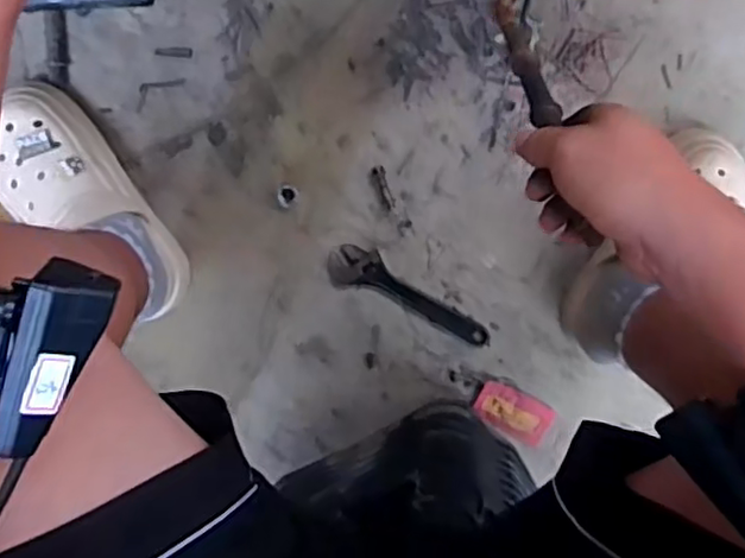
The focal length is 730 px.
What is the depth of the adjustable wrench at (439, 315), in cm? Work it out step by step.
Edge pixels: (326, 264), (489, 335)
True size across the view ≈ 19.8 cm
Size in pixels = √((489 − 326)² + (335 − 264)²) = 178 px
Distance from the camera = focal length × true size ÷ size in pixels = 730 × 19.8 ÷ 178 = 81.2 cm
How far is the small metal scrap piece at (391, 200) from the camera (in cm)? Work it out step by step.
Edge pixels: (371, 168), (405, 232)
True size across the view ≈ 7.9 cm
Size in pixels = √((405 − 371)² + (232 − 168)²) = 72 px
Distance from the camera = focal length × true size ÷ size in pixels = 730 × 7.9 ÷ 72 = 80.1 cm
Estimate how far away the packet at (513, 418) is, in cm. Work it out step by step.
Edge pixels: (477, 390), (548, 434)
True size across the view ≈ 9.6 cm
Size in pixels = √((548 − 477)² + (434 − 390)²) = 84 px
Distance from the camera = focal length × true size ÷ size in pixels = 730 × 9.6 ÷ 84 = 83.4 cm
